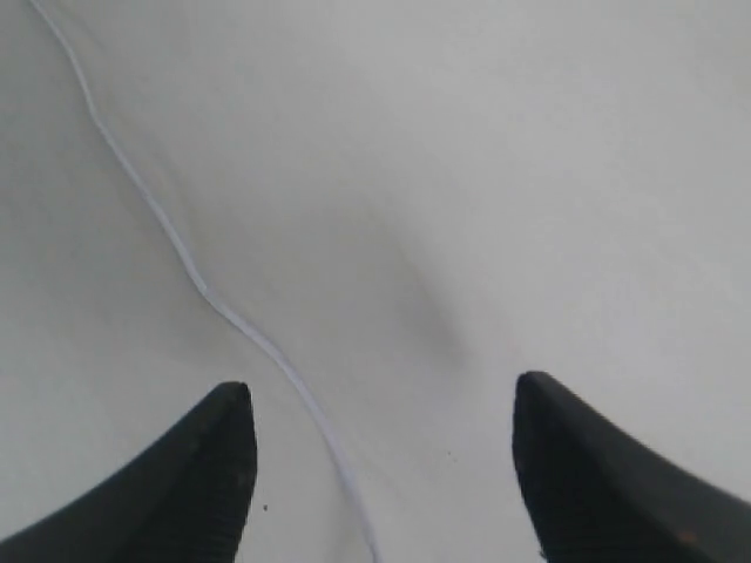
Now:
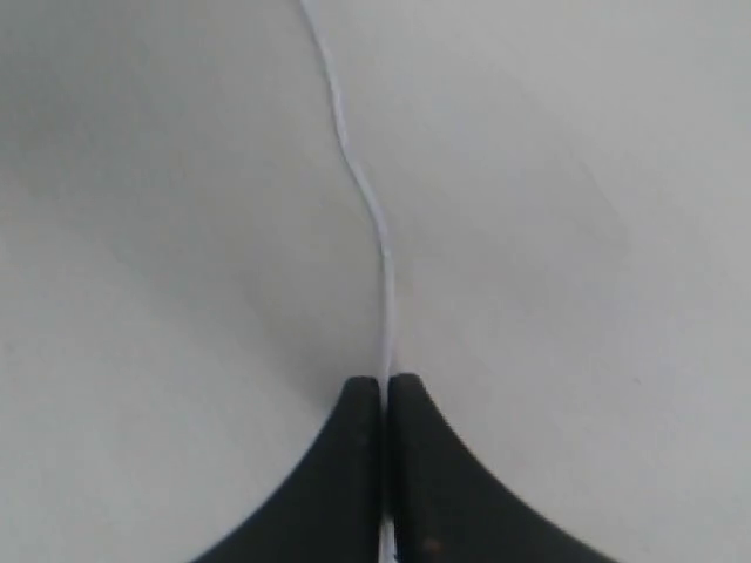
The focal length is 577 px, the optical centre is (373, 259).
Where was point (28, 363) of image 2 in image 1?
out of view
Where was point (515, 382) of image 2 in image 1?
[353, 451]
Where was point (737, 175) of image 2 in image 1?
[536, 260]
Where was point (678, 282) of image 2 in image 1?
[490, 353]
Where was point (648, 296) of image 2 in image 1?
[465, 366]
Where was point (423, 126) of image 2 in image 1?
[276, 214]
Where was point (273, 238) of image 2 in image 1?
[130, 320]
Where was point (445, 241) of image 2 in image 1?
[293, 320]
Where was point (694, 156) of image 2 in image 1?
[502, 244]
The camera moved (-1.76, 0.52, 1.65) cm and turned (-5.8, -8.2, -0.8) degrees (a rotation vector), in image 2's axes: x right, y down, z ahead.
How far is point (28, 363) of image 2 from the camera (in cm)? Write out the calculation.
In image 1: out of view, so can't triangulate
Depth ≈ 16.1 cm
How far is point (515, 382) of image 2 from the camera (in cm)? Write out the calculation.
In image 1: (353, 451)
Lens distortion: small
With the camera's turn undone = (353, 451) rotated by (5.8, 8.2, 0.8) degrees = (433, 389)
Disparity in x = 433 - 515 = -82 px
Pixels from centre = 433 - 373 = 60 px
Depth = (focal length · move right - pixels from centre · move ahead) / disparity = (577 · (-1.76) - 60 · 1.65) / (-82) = (-1015.52 - 99) / (-82) = -1114.52 / (-82) = 13.6 cm
